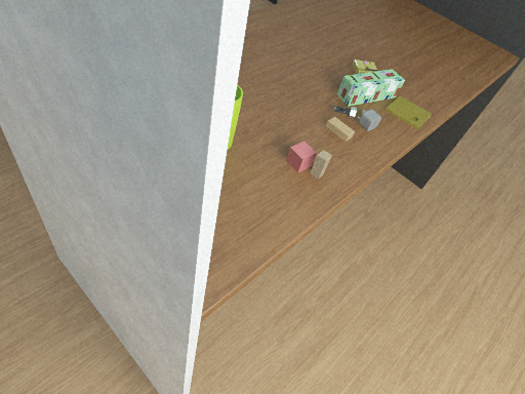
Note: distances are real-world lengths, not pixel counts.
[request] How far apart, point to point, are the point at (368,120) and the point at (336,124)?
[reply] about 0.085 m
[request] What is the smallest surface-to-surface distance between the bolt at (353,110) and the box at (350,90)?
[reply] about 0.025 m
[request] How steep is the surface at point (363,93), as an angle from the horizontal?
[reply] about 90°
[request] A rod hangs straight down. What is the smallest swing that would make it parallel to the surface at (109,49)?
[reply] about 0°
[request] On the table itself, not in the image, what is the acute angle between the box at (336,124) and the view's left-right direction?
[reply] about 46°
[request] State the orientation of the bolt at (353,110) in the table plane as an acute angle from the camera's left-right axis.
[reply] about 6°
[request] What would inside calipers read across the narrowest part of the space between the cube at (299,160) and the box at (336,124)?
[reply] about 0.132 m
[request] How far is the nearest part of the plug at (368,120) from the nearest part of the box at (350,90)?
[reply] about 0.050 m
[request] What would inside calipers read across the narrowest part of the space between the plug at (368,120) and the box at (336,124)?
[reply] about 0.050 m
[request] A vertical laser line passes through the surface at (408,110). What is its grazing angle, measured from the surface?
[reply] about 89°
